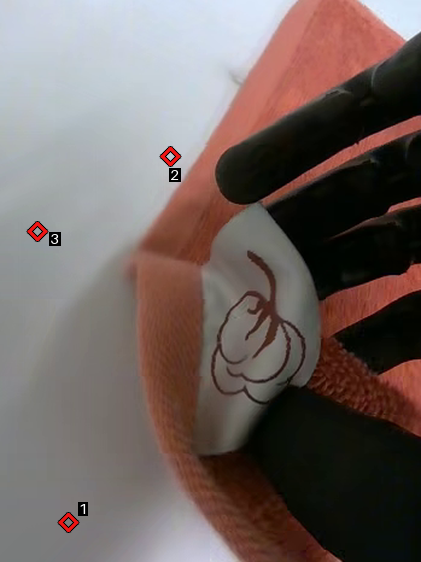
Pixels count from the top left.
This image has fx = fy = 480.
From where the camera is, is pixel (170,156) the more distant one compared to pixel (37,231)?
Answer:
Yes.
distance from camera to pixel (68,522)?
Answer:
17.1 cm.
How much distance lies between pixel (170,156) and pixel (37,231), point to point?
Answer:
7.2 cm.
